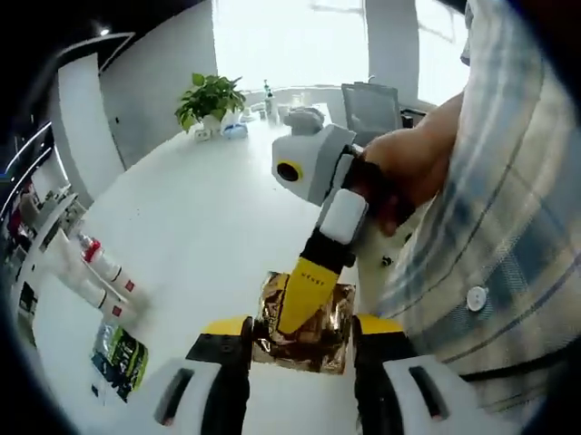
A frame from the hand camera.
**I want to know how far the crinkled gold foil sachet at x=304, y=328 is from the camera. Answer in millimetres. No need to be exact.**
about 102 mm

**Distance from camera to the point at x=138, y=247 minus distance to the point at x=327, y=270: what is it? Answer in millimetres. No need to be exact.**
about 215 mm

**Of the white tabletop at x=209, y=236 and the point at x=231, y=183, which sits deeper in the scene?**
the point at x=231, y=183

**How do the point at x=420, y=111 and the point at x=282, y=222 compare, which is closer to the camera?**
the point at x=282, y=222

